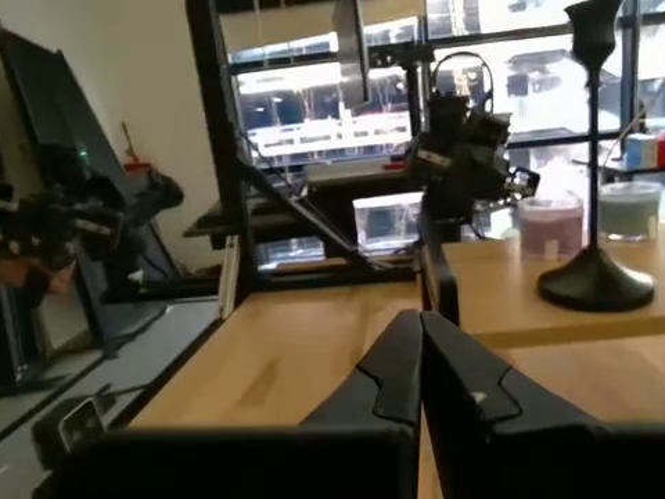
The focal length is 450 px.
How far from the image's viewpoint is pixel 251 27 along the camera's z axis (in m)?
3.799

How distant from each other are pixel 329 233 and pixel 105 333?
2.644 metres

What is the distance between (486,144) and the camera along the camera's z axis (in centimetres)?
58.3

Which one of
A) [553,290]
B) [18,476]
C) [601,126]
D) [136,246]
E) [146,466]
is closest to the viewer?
[146,466]

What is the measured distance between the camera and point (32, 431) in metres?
0.399

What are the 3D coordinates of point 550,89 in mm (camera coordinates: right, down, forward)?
(1818, -1336, 3546)

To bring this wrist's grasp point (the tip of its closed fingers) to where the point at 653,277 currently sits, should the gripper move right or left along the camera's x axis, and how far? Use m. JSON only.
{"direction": "right", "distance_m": 0.190}

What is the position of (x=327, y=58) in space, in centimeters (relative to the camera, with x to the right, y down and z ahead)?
(-3.2, -160.0, 378.6)

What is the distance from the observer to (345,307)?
700mm

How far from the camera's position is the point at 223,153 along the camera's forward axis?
77.3 cm

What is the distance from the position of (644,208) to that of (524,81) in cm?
373.6

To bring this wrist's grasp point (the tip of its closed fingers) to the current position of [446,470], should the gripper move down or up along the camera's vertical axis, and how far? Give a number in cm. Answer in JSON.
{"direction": "down", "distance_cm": 2.1}

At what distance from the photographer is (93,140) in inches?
123.59

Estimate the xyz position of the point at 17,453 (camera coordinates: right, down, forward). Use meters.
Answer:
(-1.242, 0.812, 1.917)

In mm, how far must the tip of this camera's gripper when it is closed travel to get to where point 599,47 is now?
225

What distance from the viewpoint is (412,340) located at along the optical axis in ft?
0.278

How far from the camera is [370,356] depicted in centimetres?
7.8

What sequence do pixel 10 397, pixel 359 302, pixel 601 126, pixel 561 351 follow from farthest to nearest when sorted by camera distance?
pixel 601 126
pixel 10 397
pixel 359 302
pixel 561 351

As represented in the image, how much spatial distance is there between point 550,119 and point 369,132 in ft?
5.058

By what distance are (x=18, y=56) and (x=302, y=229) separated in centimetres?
276.8

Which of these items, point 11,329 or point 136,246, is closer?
point 136,246

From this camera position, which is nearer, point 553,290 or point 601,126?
point 553,290

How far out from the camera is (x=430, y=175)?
57.7 cm

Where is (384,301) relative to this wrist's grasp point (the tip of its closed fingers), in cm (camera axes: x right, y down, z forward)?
(6.0, 6.3, 59.3)

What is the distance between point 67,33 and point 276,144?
163.4 cm

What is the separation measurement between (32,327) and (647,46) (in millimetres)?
4751

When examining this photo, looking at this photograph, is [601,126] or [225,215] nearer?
[225,215]
